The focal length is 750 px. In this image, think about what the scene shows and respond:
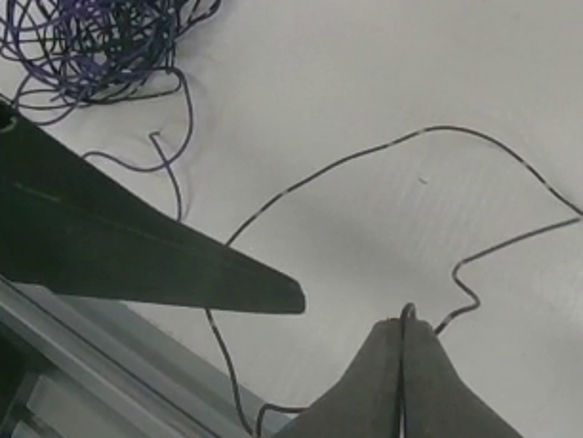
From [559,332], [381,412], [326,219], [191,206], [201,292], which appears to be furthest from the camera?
[191,206]

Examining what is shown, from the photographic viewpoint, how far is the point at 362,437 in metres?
0.086

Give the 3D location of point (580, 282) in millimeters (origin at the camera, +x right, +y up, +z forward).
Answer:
(120, -26, 296)

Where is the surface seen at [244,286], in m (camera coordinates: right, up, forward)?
(-0.011, -0.017, 0.187)

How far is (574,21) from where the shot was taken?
31.3 centimetres

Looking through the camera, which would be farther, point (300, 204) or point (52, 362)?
point (52, 362)

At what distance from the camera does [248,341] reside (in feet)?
1.205

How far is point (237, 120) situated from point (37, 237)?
22.1 cm

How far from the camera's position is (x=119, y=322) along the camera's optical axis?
0.407 m

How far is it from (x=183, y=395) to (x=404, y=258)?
0.135 metres

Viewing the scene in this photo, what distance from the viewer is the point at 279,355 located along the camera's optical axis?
1.175 ft

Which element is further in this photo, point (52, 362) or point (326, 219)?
point (52, 362)

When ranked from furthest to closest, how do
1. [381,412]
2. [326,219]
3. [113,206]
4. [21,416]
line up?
[21,416], [326,219], [113,206], [381,412]

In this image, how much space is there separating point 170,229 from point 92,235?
17 millimetres

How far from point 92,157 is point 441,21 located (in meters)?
0.207

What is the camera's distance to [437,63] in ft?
1.116

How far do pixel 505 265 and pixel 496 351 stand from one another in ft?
0.122

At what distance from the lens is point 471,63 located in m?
0.332

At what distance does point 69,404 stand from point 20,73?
19.5cm

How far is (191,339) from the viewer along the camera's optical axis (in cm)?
38.3

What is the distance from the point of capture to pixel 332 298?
1.145 ft

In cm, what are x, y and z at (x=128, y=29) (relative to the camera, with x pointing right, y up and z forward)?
(-8.0, 9.5, 39.4)

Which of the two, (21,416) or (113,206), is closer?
(113,206)
